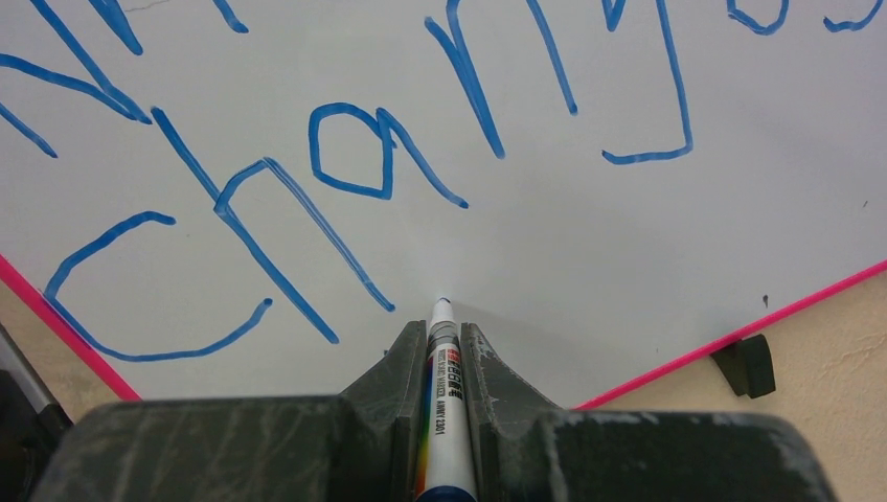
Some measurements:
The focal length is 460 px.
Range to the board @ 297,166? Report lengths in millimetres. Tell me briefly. Measured from the camera, the board @ 297,166 is 160 millimetres away.
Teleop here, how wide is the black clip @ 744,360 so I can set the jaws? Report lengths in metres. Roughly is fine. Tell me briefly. The black clip @ 744,360 has a width of 0.02 metres.
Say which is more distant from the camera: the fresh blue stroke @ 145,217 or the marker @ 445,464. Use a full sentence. When the fresh blue stroke @ 145,217 and the marker @ 445,464 are compared by camera distance, the farther is the fresh blue stroke.
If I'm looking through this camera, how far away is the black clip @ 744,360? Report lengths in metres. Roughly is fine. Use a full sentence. The z-distance from the camera to the black clip @ 744,360 is 0.21 metres.
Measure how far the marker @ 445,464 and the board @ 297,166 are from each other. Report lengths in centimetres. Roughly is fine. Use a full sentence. Between the marker @ 445,464 and the board @ 297,166, the distance is 13 centimetres.
